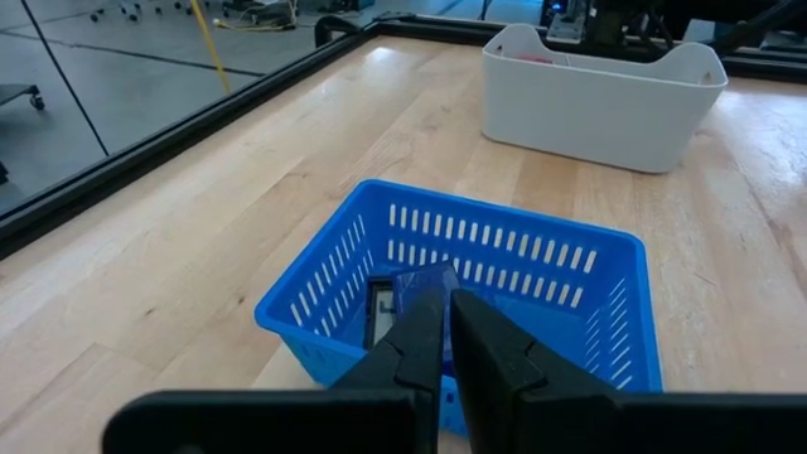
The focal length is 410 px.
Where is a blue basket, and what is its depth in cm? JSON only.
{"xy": [556, 269], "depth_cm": 23.2}
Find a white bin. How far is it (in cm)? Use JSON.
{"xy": [612, 112], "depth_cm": 34.0}
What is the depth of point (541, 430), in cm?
5.2
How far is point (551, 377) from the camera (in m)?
0.061
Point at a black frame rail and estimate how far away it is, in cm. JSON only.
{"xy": [77, 193], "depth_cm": 31.8}
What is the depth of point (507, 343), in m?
0.073
